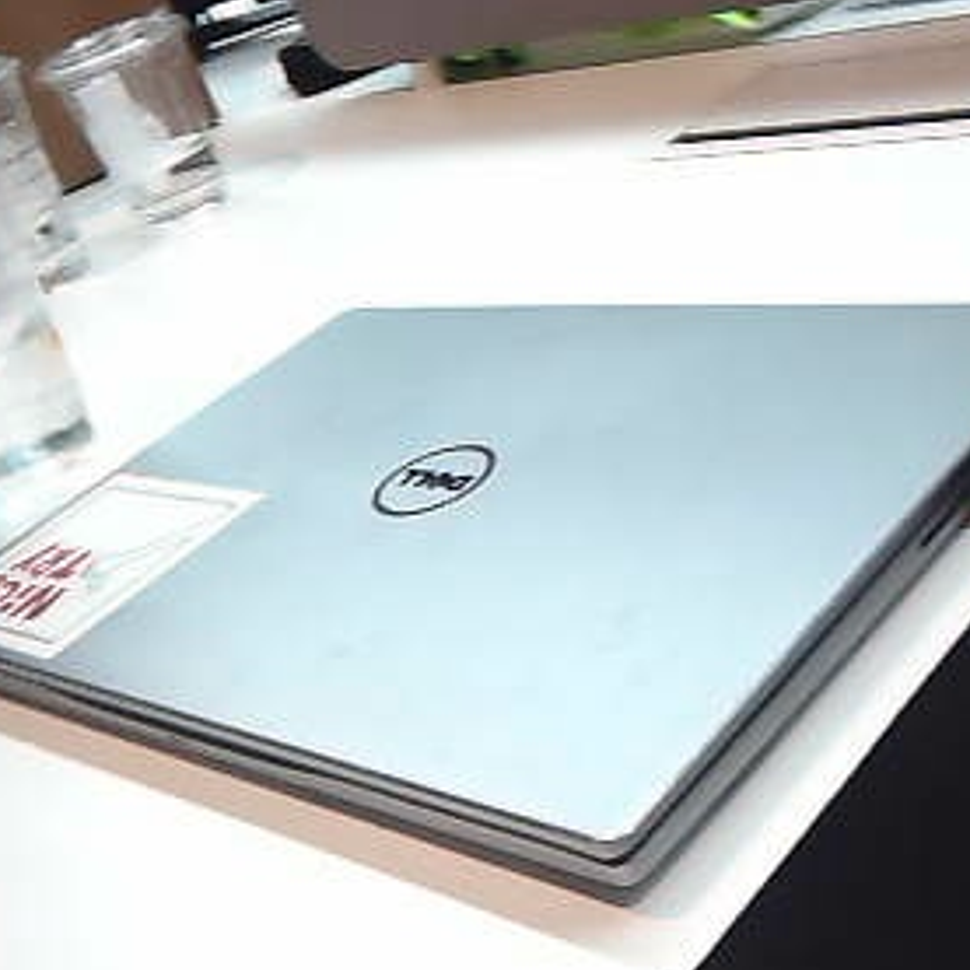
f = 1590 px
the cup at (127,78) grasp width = 7 centimetres
